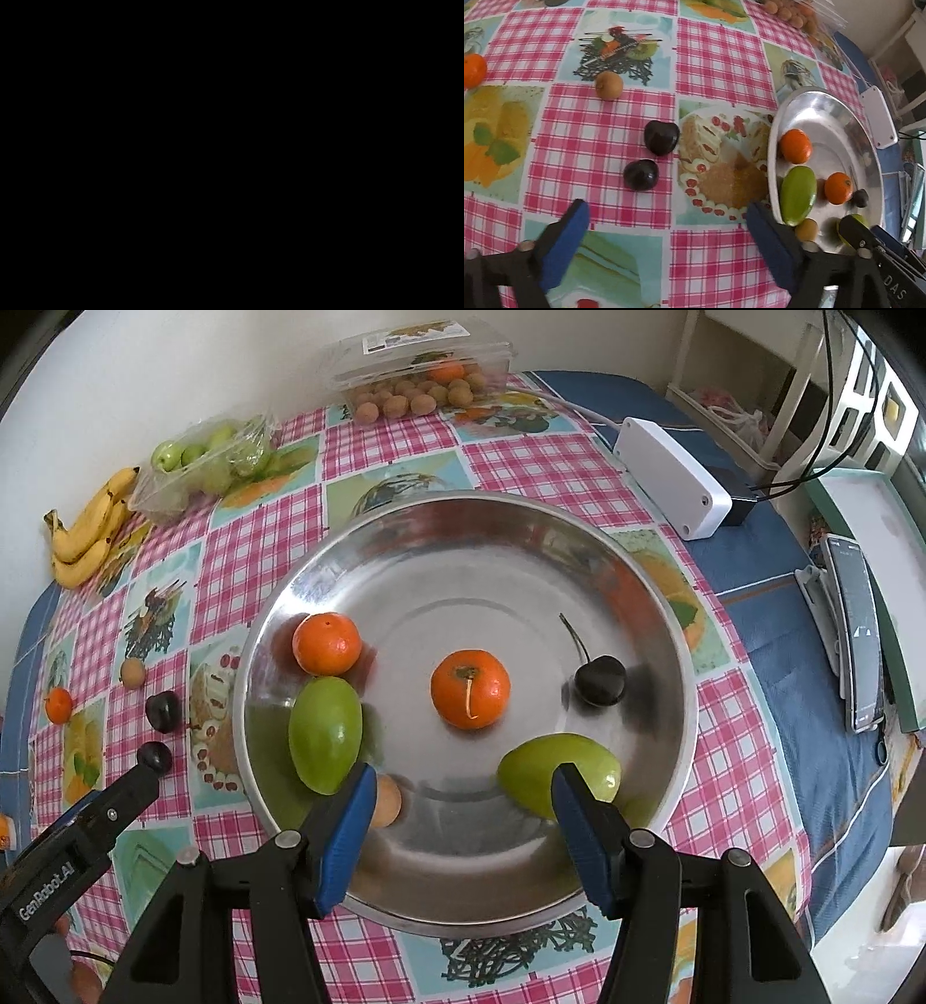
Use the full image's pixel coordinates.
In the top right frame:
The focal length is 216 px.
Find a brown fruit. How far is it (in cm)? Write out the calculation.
Position in the image: (609, 84)
Edge pixels: (594, 86), (624, 86)
Span in the image = 624 - 594 = 30 px
Real span ~ 2.5 cm
Depth = focal length * real span / span in the image = 216 * 2.5 / 30 = 18.0 cm
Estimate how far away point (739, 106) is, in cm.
21.1
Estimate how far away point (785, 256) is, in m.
0.065
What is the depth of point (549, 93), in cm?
18.0
